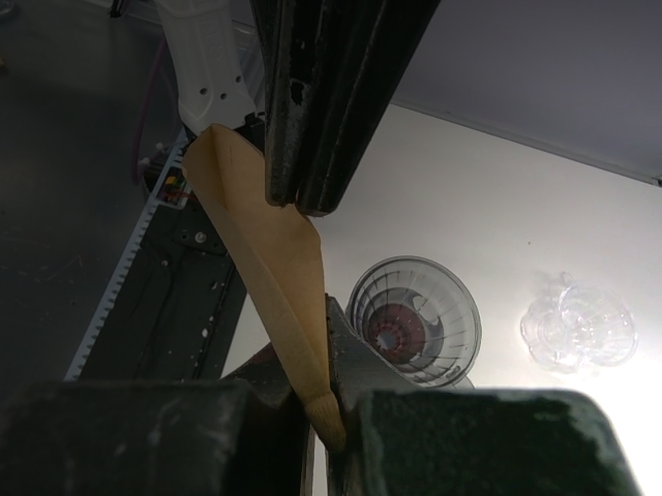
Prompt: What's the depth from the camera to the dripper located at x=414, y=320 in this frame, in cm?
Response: 36.4cm.

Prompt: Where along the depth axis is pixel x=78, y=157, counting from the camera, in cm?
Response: 53.0cm.

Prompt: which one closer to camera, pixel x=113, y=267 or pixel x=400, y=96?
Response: Pixel x=113, y=267.

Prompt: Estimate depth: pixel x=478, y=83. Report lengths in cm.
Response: 68.5cm.

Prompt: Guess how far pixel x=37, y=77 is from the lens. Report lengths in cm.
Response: 56.5cm.

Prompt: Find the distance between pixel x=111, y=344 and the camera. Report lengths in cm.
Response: 44.7cm.

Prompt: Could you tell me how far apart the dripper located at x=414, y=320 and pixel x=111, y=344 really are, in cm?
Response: 33.2cm.

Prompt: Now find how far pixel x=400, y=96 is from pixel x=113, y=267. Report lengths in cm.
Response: 54.3cm.

